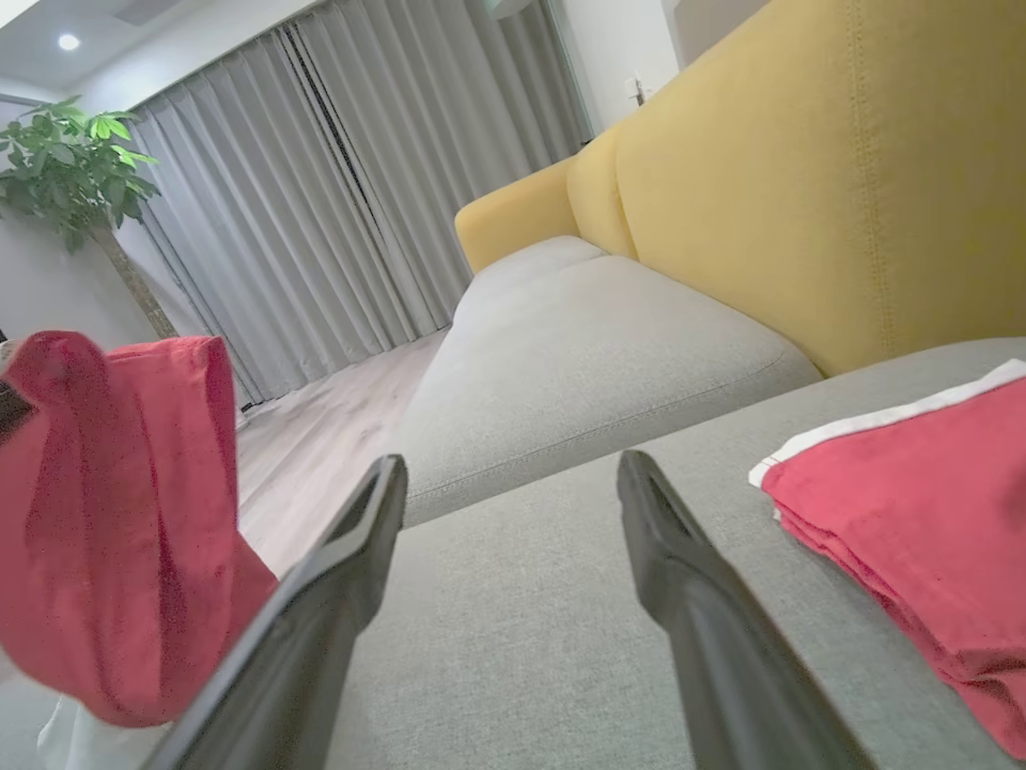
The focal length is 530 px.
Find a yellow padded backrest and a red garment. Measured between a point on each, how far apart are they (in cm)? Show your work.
Yellow padded backrest: at (901, 169), depth: about 43.2 cm
Red garment: at (112, 575), depth: about 20.4 cm
Gap in the image plane: about 56.2 cm
Depth gap = 43.2 - 20.4 = 22.8 cm
Total distance = sqrt(gap in the image plane^2 + depth gap^2) = sqrt(56.2^2 + 22.8^2) = 60.6 cm
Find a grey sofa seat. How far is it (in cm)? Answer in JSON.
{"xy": [511, 675], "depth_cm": 24.9}
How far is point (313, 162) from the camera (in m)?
3.331
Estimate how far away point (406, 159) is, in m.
3.317
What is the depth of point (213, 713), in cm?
6.0
